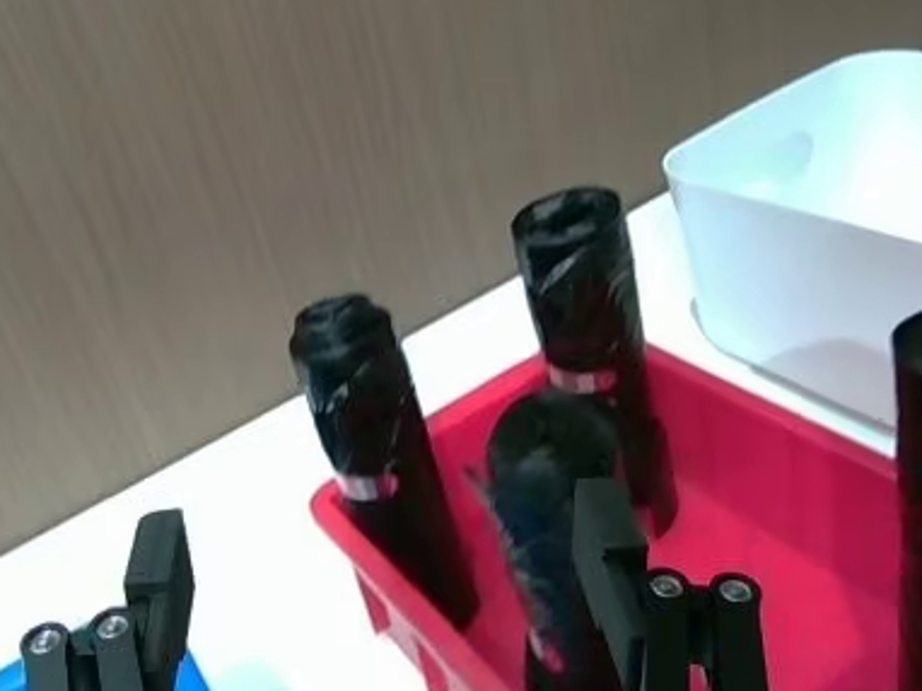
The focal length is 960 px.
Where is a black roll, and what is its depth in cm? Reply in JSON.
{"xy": [351, 366], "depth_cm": 35.5}
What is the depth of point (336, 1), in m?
0.559
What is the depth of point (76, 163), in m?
0.510
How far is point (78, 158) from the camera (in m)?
0.510
